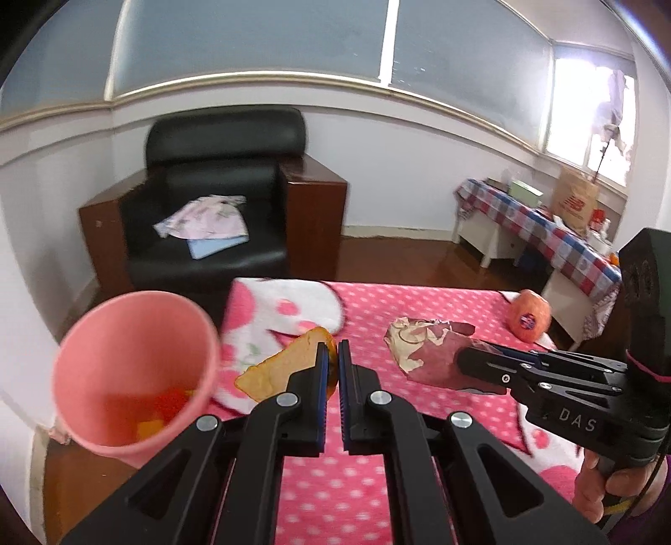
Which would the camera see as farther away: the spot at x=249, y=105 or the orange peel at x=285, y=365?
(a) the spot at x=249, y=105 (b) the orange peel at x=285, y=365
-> (a) the spot at x=249, y=105
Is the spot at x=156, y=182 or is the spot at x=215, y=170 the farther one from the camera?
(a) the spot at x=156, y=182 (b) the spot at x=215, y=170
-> (b) the spot at x=215, y=170
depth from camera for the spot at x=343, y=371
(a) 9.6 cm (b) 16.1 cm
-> (a) 9.6 cm
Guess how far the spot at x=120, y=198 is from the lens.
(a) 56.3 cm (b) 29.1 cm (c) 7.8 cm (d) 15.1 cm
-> (a) 56.3 cm
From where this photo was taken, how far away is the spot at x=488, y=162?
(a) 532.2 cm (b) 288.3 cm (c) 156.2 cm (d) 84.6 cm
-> (c) 156.2 cm
